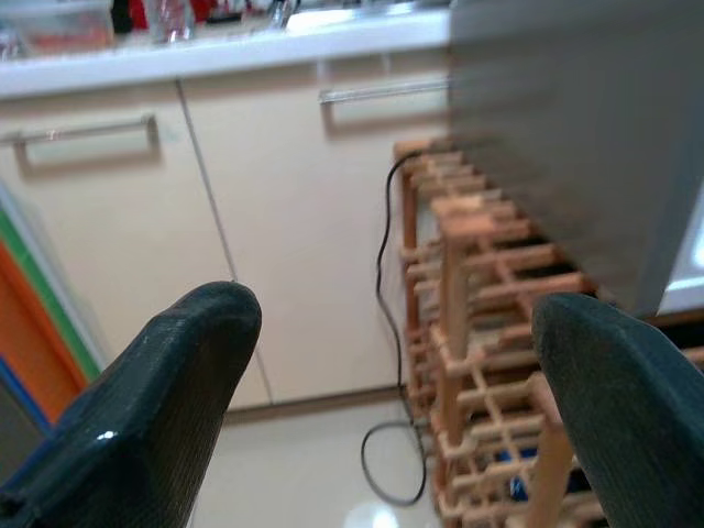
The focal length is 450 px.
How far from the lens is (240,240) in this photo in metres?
0.723

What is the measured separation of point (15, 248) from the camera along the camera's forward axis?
2.233 feet

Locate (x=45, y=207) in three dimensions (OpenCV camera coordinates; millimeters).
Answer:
(-463, -80, 664)

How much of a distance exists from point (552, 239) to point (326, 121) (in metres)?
0.369

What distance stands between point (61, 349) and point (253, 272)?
37.1cm

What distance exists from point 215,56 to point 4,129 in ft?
1.012

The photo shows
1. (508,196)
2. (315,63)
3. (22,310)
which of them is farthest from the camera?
(22,310)

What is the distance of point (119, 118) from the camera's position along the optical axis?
0.610 m

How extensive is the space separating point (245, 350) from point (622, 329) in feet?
0.237

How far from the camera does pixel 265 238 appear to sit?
28.50 inches

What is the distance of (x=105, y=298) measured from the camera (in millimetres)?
762

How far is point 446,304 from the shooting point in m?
0.507

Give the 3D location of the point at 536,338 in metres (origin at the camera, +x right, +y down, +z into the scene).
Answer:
(0.042, 0.018, 0.103)

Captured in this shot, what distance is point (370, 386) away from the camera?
940 mm

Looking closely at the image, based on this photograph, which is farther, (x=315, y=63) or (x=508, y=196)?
(x=315, y=63)

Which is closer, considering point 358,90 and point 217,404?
point 217,404

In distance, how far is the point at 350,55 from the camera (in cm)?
58.3

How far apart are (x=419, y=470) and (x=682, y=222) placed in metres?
0.762

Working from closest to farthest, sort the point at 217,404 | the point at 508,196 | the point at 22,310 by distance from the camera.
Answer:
the point at 217,404, the point at 508,196, the point at 22,310

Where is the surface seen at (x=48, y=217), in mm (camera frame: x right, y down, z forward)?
(-464, -66, 673)

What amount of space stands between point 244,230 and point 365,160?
22.2cm

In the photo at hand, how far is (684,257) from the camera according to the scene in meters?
0.281

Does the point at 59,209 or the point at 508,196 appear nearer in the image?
the point at 508,196
